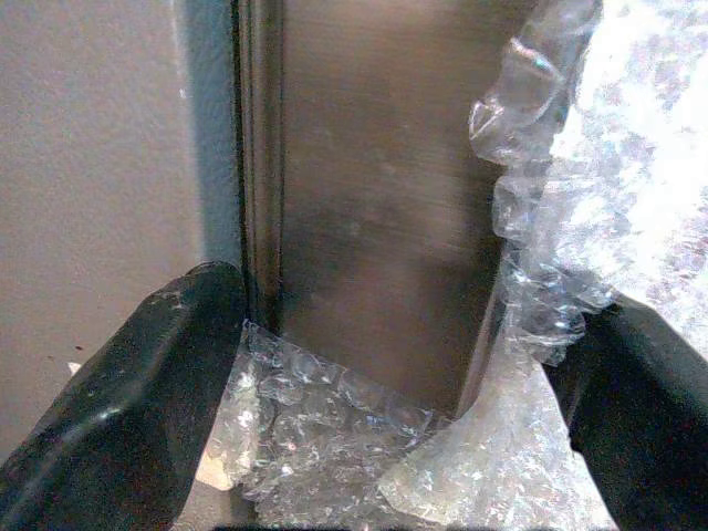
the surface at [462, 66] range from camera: 72 mm
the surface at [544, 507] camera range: 109 mm
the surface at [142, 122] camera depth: 87 mm
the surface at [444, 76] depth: 73 mm
